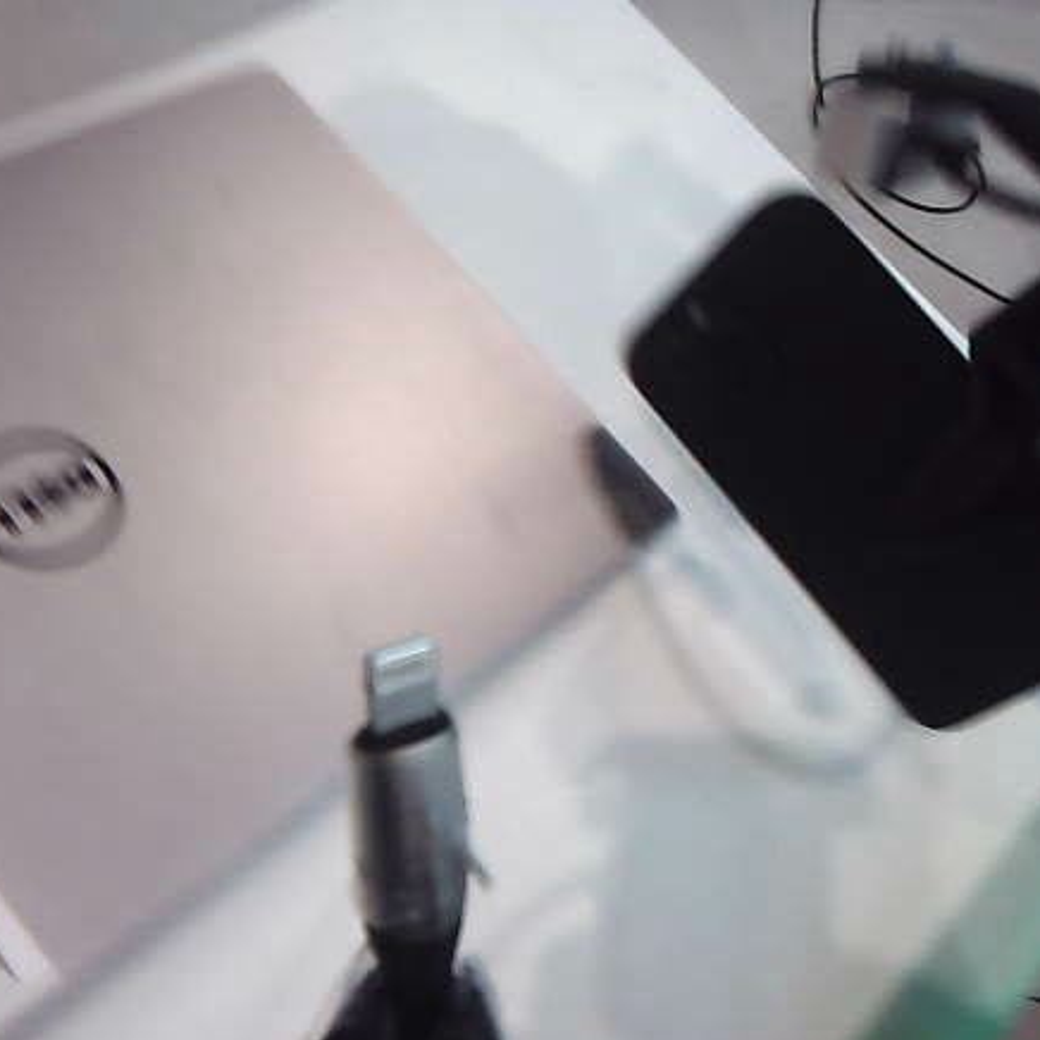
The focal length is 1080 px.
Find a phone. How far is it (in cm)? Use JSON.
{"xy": [812, 387], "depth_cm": 31.8}
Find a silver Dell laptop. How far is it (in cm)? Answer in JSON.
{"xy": [137, 423], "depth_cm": 31.6}
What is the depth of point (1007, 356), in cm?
27.6
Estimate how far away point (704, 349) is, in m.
0.33
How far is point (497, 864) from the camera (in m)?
0.31
